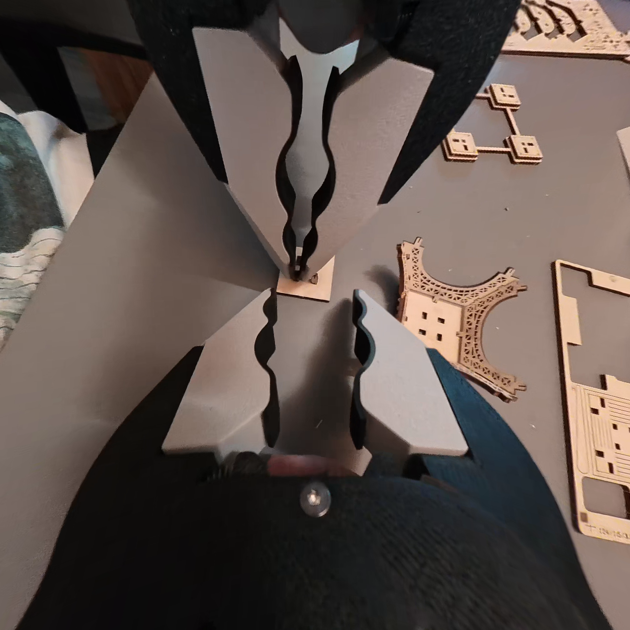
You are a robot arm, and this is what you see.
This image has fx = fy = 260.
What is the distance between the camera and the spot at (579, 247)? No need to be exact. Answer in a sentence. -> It's roughly 20 centimetres from the lens.
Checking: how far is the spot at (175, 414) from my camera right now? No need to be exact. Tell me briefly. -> Depth: 7 centimetres.
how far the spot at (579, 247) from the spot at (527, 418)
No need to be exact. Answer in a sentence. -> That's roughly 14 centimetres.
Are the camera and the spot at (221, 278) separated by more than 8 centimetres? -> Yes.
